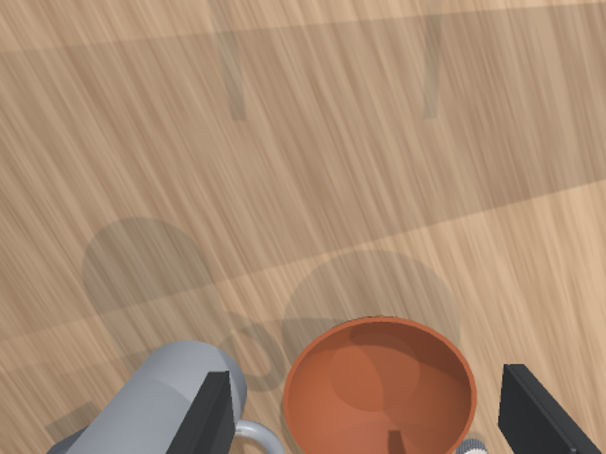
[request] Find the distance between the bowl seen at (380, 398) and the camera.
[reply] 24.7 cm
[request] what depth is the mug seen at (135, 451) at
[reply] 16.6 cm
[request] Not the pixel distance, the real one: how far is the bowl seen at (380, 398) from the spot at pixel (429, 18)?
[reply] 23.7 cm
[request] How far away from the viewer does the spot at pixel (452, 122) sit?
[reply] 20.6 cm
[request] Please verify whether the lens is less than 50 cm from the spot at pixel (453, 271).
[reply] yes
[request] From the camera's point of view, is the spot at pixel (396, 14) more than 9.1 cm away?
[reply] yes
